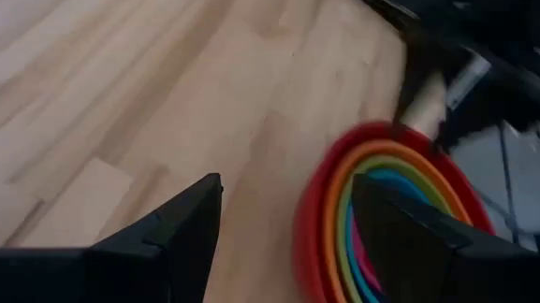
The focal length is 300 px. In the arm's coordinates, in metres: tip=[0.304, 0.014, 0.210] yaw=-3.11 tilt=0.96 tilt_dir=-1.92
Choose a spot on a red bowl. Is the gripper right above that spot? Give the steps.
Red bowl: pixel (377, 130)
Where the gripper would land: (168, 261)
Error right in the image ≈ 0.175 m
Error up in the image ≈ 0.129 m
Image right, in the arm's axes = (cos(yaw), sin(yaw)) = (cos(-3.11), sin(-3.11)) = (-1.000, -0.032)
Image up, in the arm's axes = (-sin(yaw), cos(yaw)) = (0.032, -1.000)
Move = error right × image right + error up × image up = 0.175 × (-1.000, -0.032) + 0.129 × (0.032, -1.000) = (-0.171, -0.135) m
Target = tip + move = (0.304, 0.014) + (-0.171, -0.135) = (0.133, -0.121) m
Length of the move = √((-0.171)² + (-0.135)²) = 0.218 m
Lined up (within 0.02 m)? 0.218 ≥ 0.02, so no
